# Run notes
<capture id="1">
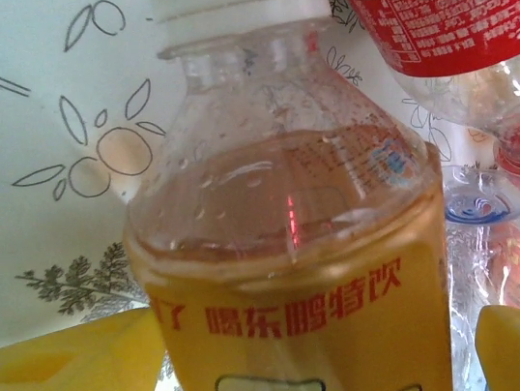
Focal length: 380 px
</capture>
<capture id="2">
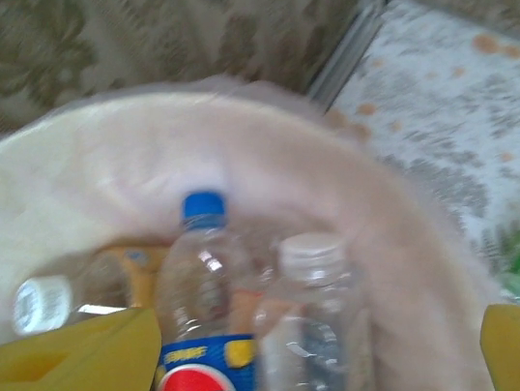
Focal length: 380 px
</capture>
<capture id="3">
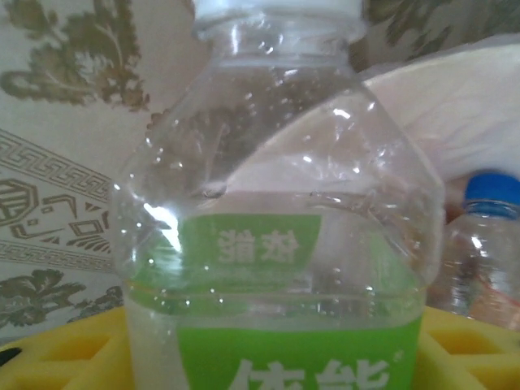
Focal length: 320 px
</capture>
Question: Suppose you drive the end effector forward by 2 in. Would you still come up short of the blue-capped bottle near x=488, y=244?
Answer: yep

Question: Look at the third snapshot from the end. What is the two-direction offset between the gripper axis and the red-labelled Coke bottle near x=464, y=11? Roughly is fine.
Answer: Shift it 1 in to the right and 3 in up.

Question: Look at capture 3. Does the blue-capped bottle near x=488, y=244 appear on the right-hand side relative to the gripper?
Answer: yep

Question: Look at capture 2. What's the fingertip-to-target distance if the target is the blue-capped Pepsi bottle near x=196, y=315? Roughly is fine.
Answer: The gap is 6 in.

